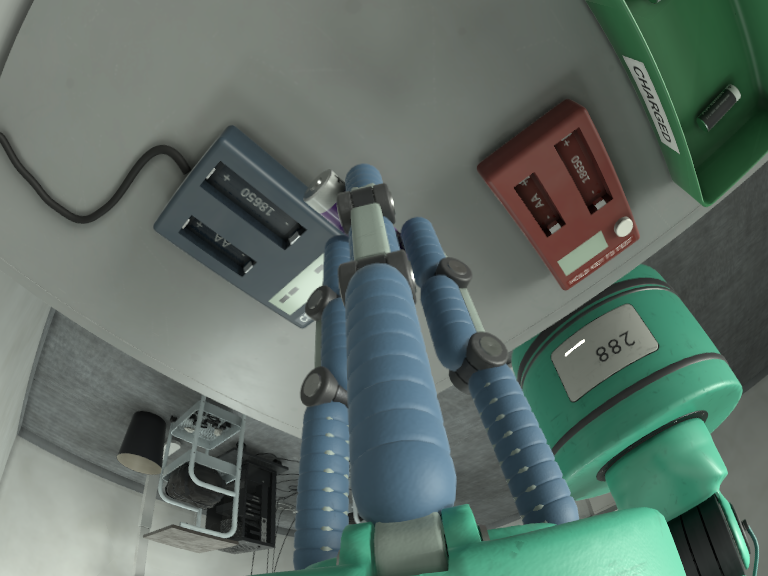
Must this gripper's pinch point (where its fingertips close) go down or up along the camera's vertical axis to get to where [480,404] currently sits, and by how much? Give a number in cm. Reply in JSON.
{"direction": "down", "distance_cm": 6.0}

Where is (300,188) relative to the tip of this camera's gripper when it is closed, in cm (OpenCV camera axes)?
(-4.8, -3.7, 6.1)

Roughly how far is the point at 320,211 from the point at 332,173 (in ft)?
0.058

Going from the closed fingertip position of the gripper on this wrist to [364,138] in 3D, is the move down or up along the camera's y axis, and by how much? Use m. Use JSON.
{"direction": "up", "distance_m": 0.068}

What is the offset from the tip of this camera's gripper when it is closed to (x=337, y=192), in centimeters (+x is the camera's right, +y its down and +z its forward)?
(-1.6, -1.7, -0.9)

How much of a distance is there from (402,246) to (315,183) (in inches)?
2.04

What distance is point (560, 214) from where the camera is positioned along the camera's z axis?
0.834 feet

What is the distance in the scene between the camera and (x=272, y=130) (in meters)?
0.222

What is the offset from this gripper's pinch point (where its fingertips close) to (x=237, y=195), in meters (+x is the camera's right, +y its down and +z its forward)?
(-0.085, -0.032, 0.050)

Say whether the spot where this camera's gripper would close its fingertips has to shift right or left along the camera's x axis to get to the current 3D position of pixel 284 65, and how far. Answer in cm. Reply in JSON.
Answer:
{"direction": "left", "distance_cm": 5.3}

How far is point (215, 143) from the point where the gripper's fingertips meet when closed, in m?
0.107

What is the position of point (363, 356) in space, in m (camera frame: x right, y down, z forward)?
(-0.004, 0.012, 0.069)

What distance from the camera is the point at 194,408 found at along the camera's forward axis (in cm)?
163.6

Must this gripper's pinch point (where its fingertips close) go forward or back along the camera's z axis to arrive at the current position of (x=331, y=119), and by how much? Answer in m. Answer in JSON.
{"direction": "forward", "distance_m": 0.048}

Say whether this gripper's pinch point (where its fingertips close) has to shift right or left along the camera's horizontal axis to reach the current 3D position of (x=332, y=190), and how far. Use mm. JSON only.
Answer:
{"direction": "left", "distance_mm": 18}

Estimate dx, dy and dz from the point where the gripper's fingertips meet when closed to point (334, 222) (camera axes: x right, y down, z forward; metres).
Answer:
(-0.019, -0.006, 0.001)

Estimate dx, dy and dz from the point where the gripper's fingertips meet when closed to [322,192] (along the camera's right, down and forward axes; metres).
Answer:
(-0.022, -0.017, -0.012)

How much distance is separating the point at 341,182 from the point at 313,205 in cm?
1.6

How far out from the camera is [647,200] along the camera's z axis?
0.923ft

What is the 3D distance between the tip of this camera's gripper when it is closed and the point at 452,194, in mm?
111
